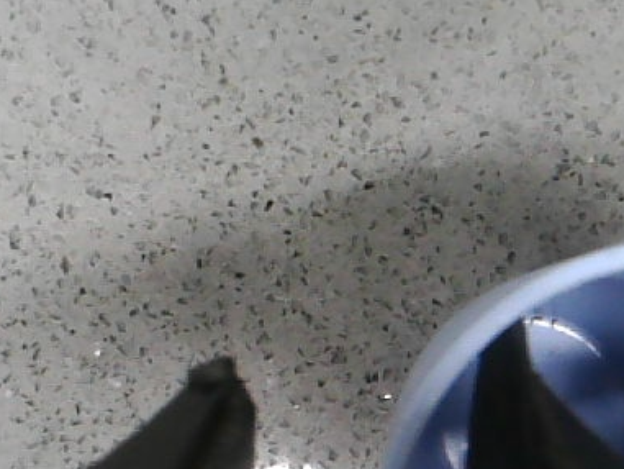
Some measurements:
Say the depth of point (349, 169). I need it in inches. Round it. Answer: ~8 in
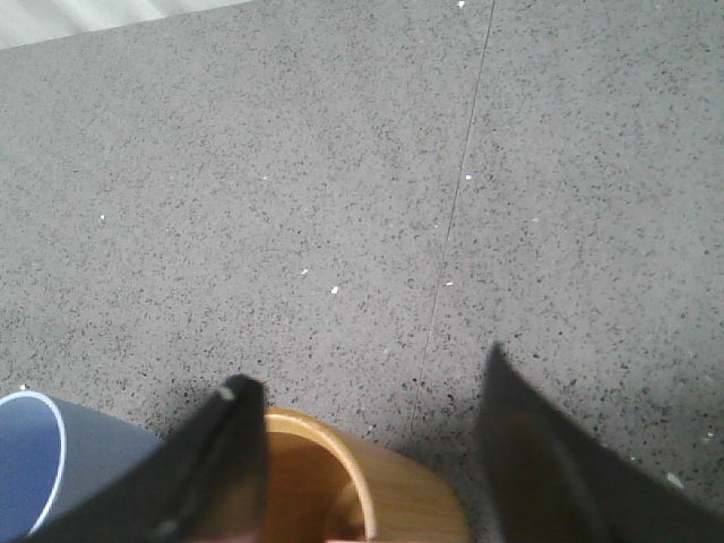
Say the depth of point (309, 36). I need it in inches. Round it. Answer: ~19 in
